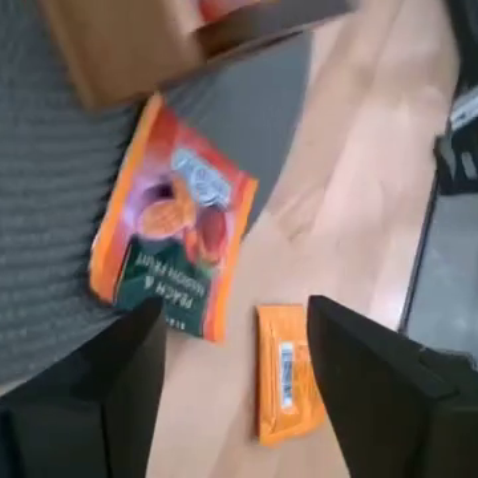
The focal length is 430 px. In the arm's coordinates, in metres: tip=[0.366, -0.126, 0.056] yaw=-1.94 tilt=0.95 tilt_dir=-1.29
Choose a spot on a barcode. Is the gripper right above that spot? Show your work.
Barcode: pixel (286, 347)
Going straight down, the gripper lands at: (107, 317)
Error right in the picture ≈ 0.105 m
Error up in the picture ≈ -0.015 m
Picture right, in the arm's axes = (cos(yaw), sin(yaw)) = (cos(-1.94), sin(-1.94)) = (-0.361, -0.933)
Picture up, in the arm's axes = (-sin(yaw), cos(yaw)) = (0.933, -0.361)
Move = error right × picture right + error up × picture up = 0.105 × (-0.361, -0.933) + (-0.015) × (0.933, -0.361) = (-0.052, -0.093) m
Goal = tip + move = (0.366, -0.126) + (-0.052, -0.093) = (0.314, -0.219) m
Length of the move = √((-0.052)² + (-0.093)²) = 0.107 m
Lined up (within 0.02 m)? 0.107 ≥ 0.02, so no
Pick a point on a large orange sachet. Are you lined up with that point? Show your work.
Large orange sachet: pixel (174, 223)
Going straight down, the gripper lands at: (107, 317)
Error right in the picture ≈ 0.020 m
Error up in the picture ≈ 0.035 m
Picture right, in the arm's axes = (cos(yaw), sin(yaw)) = (cos(-1.94), sin(-1.94)) = (-0.361, -0.933)
Picture up, in the arm's axes = (-sin(yaw), cos(yaw)) = (0.933, -0.361)
Move = error right × picture right + error up × picture up = 0.020 × (-0.361, -0.933) + 0.035 × (0.933, -0.361) = (0.025, -0.031) m
Goal = tip + move = (0.366, -0.126) + (0.025, -0.031) = (0.391, -0.157) m
Length of the move = √(0.025² + (-0.031)²) = 0.040 m
Lined up (within 0.02 m)? 0.040 ≥ 0.02, so no
